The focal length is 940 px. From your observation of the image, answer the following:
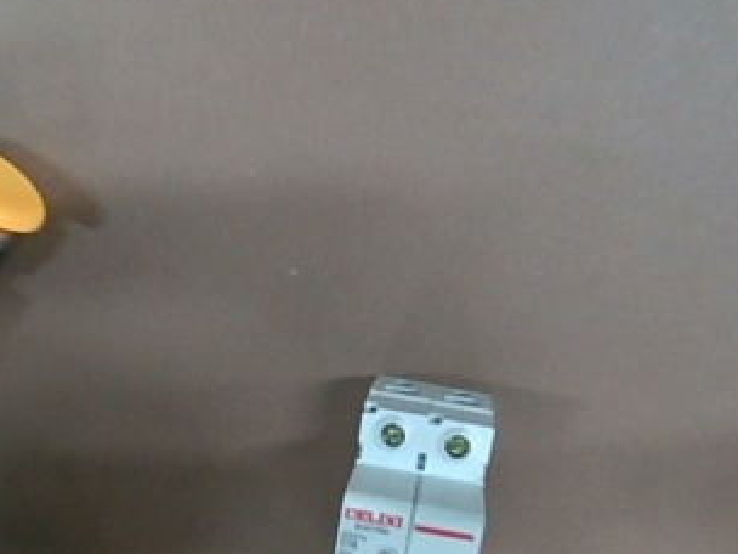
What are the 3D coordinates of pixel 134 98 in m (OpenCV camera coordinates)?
(-0.071, -0.054, 0.291)

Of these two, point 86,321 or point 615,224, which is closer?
point 615,224

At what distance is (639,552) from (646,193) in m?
0.113

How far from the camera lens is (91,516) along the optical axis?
0.312m

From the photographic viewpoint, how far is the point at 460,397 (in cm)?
28.1

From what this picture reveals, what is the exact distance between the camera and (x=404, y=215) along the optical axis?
0.937 ft

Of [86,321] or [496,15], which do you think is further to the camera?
[86,321]

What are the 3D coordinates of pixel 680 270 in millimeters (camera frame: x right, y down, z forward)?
(93, -2, 278)

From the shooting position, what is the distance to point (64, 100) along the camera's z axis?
293 millimetres

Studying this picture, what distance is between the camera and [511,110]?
0.911 ft

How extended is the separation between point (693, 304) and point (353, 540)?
125mm

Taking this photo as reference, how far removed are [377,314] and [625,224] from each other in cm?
7.9

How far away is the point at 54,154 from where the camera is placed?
0.971ft

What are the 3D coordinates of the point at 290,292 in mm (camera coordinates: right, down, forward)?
(-24, 5, 293)

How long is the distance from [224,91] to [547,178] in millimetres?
100

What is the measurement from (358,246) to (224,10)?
8.0 cm

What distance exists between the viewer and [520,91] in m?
0.277

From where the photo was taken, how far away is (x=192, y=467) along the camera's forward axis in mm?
305

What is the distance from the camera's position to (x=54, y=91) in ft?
0.962

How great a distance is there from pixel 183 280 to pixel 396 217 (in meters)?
0.070
